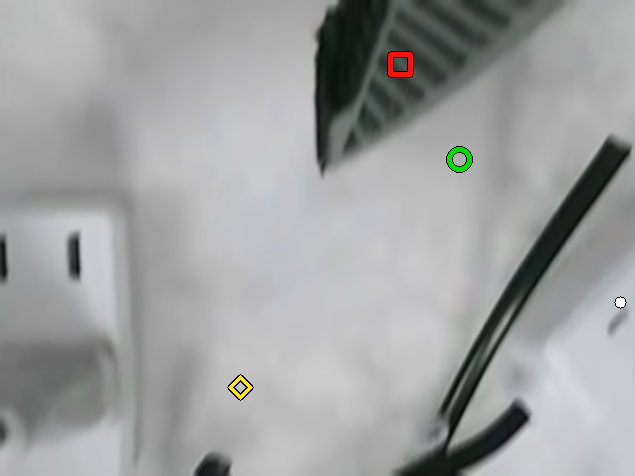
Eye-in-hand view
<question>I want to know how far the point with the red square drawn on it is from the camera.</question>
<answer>Approximately 0.105 m</answer>
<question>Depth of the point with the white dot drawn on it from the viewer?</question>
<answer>Approximately 0.189 m</answer>
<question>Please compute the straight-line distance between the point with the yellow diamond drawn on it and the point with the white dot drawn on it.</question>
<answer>Approximately 0.083 m</answer>
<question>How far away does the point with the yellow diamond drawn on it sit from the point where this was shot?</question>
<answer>Approximately 0.171 m</answer>
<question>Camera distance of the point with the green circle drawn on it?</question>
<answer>Approximately 0.195 m</answer>
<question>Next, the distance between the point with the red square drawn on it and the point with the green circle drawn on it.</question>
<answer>Approximately 0.093 m</answer>
